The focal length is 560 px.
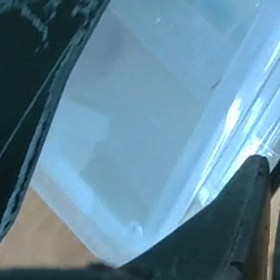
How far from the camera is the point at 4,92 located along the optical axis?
0.14 meters

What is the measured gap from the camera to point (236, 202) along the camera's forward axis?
0.350ft

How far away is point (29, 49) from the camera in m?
0.14

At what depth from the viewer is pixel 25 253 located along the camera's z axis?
606 millimetres

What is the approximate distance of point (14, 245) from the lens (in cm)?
61.6

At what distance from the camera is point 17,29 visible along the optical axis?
13.4 centimetres

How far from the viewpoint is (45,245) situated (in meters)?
0.57

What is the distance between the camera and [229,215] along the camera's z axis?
10.1 cm

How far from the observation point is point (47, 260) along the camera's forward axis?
57.8 cm
